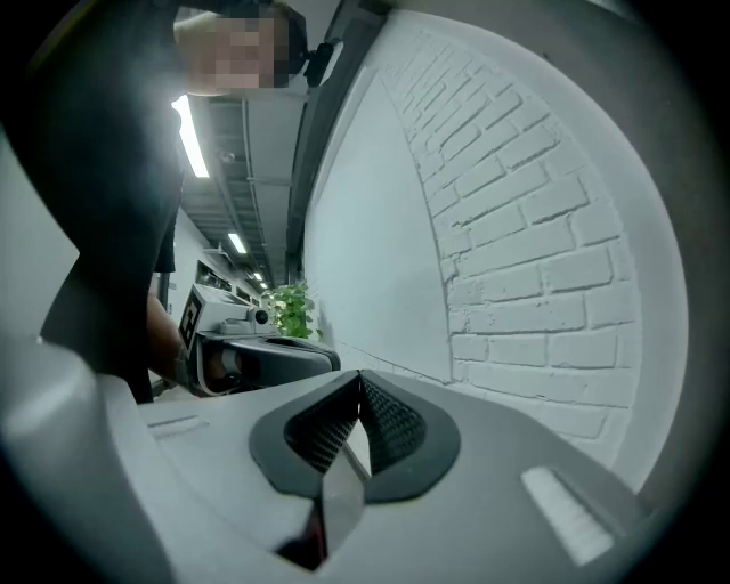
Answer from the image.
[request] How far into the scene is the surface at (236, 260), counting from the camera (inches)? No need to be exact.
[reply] approx. 185 in
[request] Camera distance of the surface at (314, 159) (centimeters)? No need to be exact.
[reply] approx. 201 cm
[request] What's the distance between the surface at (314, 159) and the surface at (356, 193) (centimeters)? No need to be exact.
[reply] approx. 177 cm
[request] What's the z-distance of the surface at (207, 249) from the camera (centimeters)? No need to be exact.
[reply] approx. 335 cm
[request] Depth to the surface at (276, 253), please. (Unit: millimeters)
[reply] approx. 4226 mm
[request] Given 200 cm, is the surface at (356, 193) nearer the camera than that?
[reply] yes
